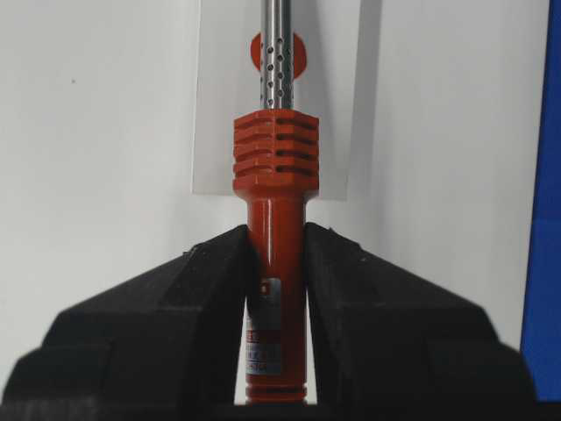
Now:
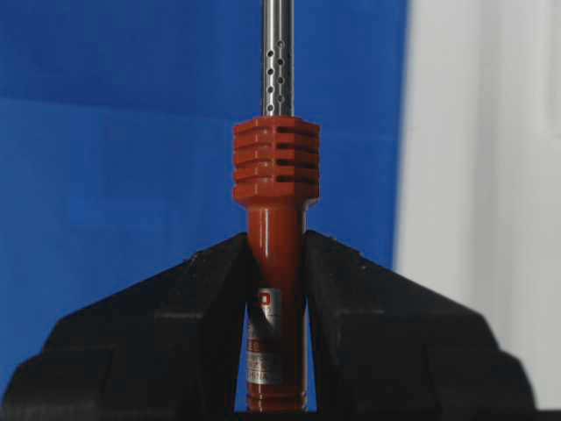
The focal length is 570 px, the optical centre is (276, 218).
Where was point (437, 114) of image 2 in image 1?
[20, 186]
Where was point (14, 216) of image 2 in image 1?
out of view
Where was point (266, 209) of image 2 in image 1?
moved
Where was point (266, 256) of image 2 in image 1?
moved
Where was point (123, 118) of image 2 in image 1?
out of view
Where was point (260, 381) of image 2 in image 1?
moved
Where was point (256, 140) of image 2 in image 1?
moved
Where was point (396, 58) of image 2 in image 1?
out of view
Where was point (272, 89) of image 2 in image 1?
moved
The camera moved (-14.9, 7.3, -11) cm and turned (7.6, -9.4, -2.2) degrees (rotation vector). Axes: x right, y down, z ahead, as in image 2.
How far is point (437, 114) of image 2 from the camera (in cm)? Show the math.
Match in image 1: (20, 186)
Lens distortion: small
With the camera's turn undone = (20, 186) rotated by (-7.6, 9.4, 2.2) degrees = (125, 254)
Disparity in x = 125 - 437 = -312 px
Pixels from centre = 125 - 276 = -151 px
Depth = (focal length · move right - pixels from centre · move ahead) / disparity = (570 · (-14.9) - (-151) · (-11)) / (-312) = (-8493 - 1661) / (-312) = -10154 / (-312) = 32.5 cm
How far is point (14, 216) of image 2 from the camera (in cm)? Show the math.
Match in image 1: out of view, so can't triangulate
Estimated depth ≈ 31.2 cm
